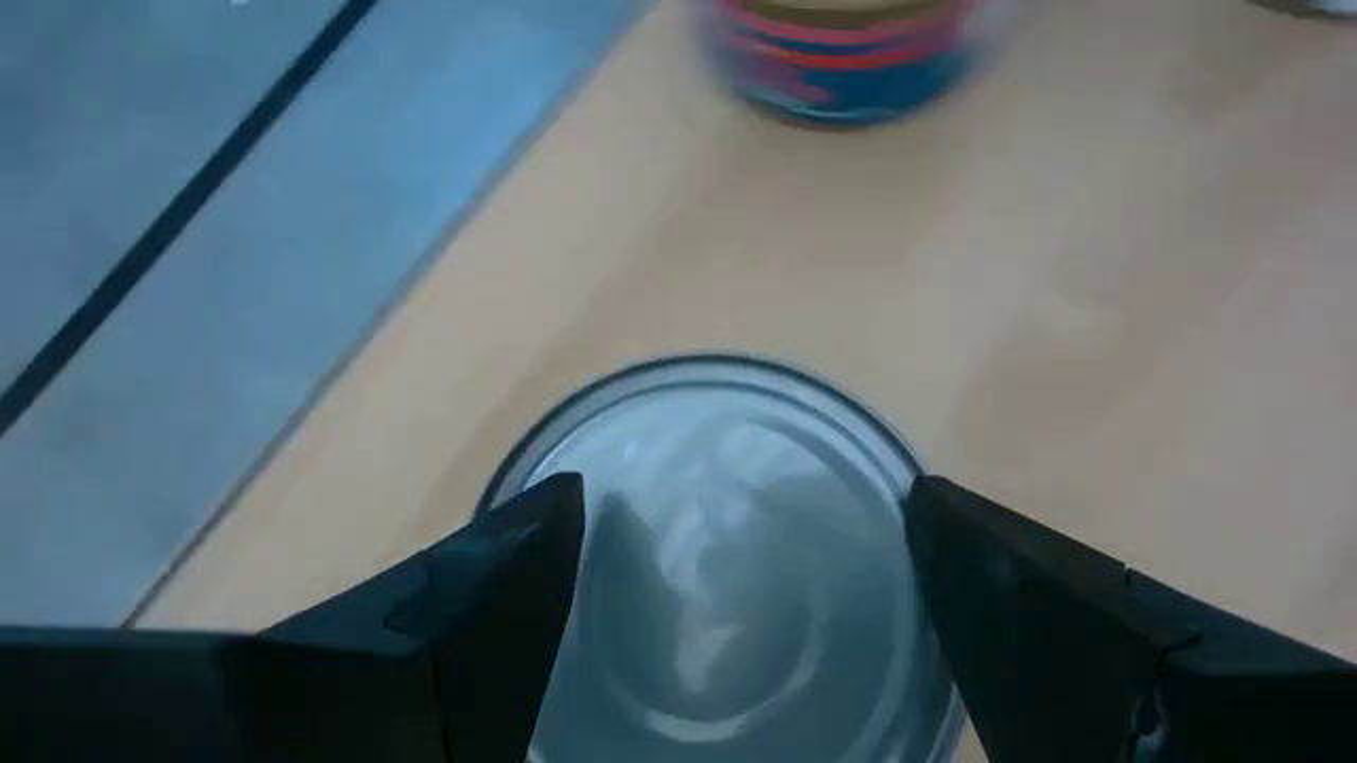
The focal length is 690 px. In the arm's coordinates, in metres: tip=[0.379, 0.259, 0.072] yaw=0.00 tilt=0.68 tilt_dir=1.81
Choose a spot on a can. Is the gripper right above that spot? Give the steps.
Can: at (840, 62)
Spot straight below the gripper: (765, 531)
Gap right in the picture ≈ 0.021 m
Gap up in the picture ≈ 0.099 m
Picture right, in the arm's axes = (cos(yaw), sin(yaw)) = (cos(0.00), sin(0.00)) = (1.000, 0.000)
Picture up, in the arm's axes = (-sin(yaw), cos(yaw)) = (0.000, 1.000)
Move = gap right × picture right + gap up × picture up = 0.021 × (1.000, 0.000) + 0.099 × (0.000, 1.000) = (0.021, 0.099) m
Target = tip + move = (0.379, 0.259) + (0.021, 0.099) = (0.400, 0.358) m
Length of the move = √(0.021² + 0.099²) = 0.101 m
Lined up (within 0.02 m)? 0.101 ≥ 0.02, so no
